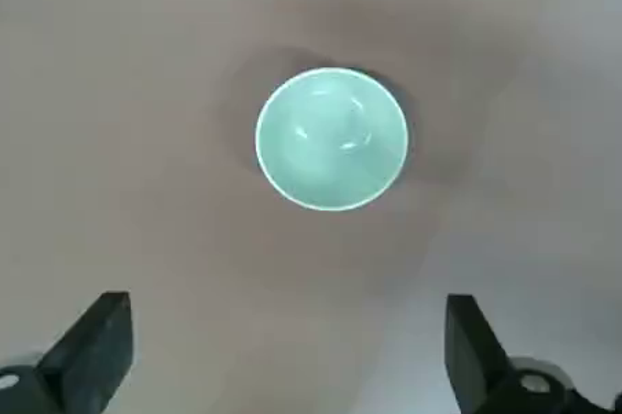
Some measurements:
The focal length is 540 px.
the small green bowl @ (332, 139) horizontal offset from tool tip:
Right 13 mm.
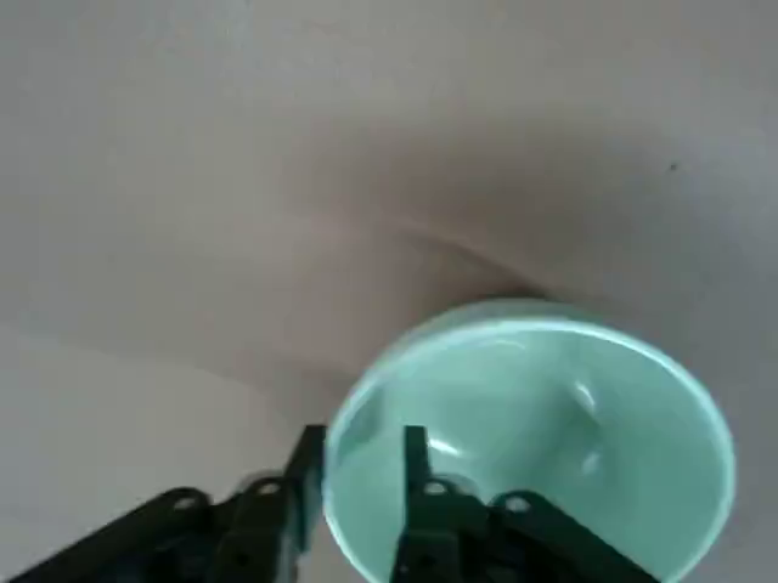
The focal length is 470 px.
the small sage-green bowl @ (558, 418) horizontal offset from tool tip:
Right 72 mm.
